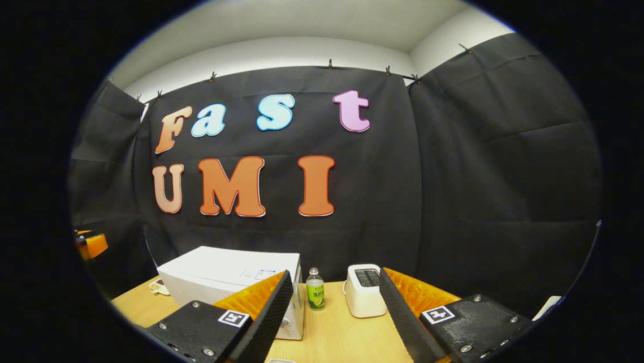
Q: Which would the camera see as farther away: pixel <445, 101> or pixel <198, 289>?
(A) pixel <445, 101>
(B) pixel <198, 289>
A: A
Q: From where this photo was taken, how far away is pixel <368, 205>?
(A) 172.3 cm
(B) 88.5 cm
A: B
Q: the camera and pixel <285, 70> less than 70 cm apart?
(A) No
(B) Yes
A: A
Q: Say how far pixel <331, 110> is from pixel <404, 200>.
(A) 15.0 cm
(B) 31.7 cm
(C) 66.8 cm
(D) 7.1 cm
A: C
